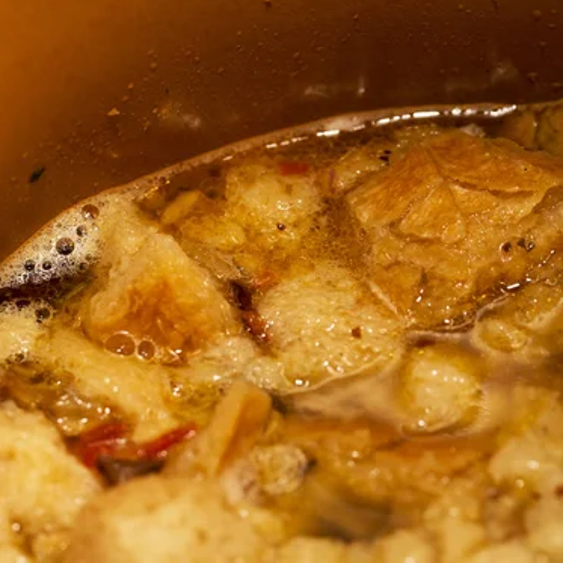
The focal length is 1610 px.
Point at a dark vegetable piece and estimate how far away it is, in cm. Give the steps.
Location: (126, 468)
Edges: (98, 470), (162, 467)
Apparent size = √((162 − 98)² + (470 − 467)²) = 64 px
Physical size ≈ 1.1 cm
Distance = focal length × physical size ÷ apparent size = 1610 × 1.1 ÷ 64 = 27.7 cm
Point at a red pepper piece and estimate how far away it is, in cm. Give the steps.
Location: (100, 443)
Edges: (79, 456), (127, 427)
Apparent size = √((127 − 79)² + (456 − 427)²) = 56 px
Physical size ≈ 1.0 cm
Distance = focal length × physical size ÷ apparent size = 1610 × 1.0 ÷ 56 = 28.8 cm
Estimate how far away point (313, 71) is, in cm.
33.1
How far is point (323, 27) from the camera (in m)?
0.32
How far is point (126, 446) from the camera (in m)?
0.29
